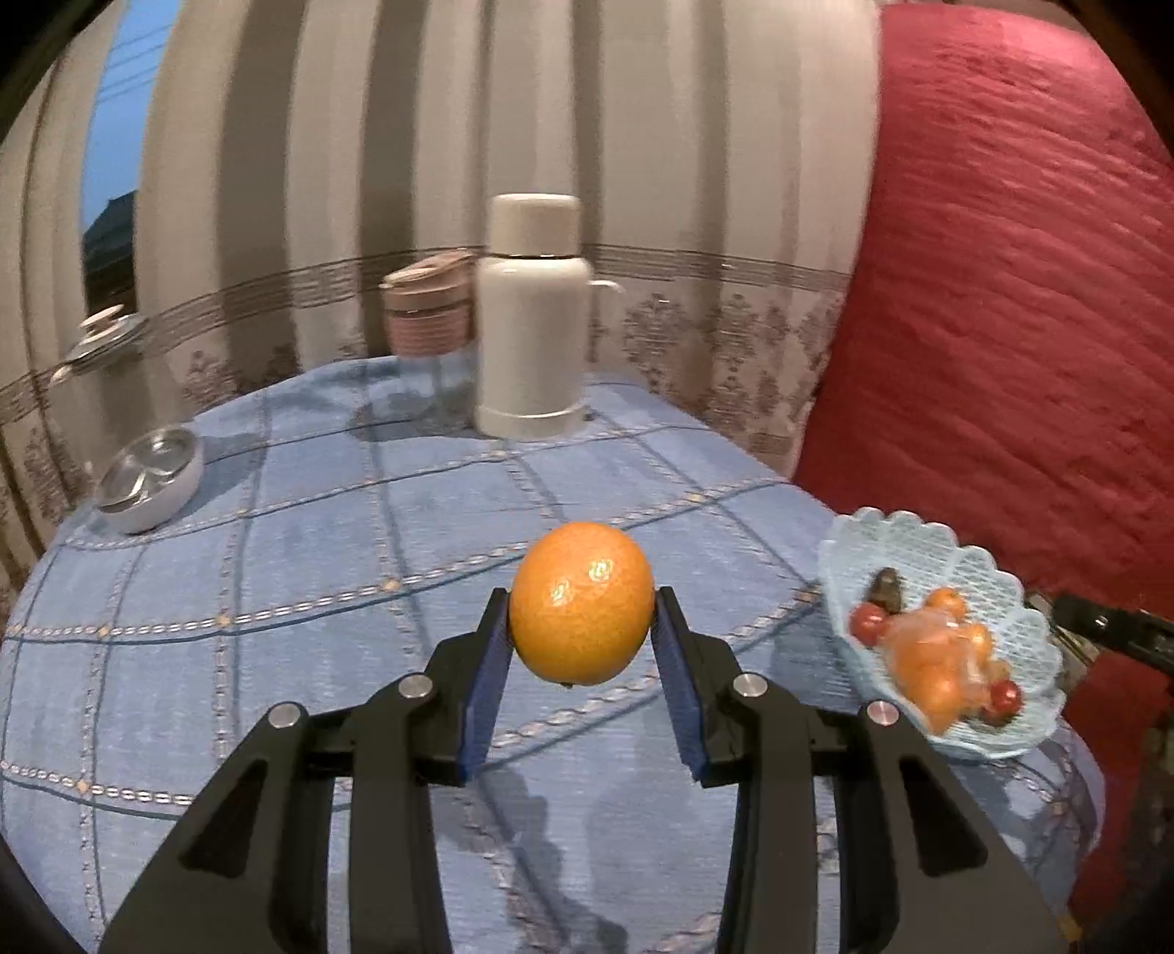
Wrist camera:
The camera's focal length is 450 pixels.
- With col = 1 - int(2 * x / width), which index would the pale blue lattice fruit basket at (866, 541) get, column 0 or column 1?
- Column 0.
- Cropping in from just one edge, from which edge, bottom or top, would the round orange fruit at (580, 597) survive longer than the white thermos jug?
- Top.
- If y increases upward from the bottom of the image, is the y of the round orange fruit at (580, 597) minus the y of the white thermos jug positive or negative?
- Negative.
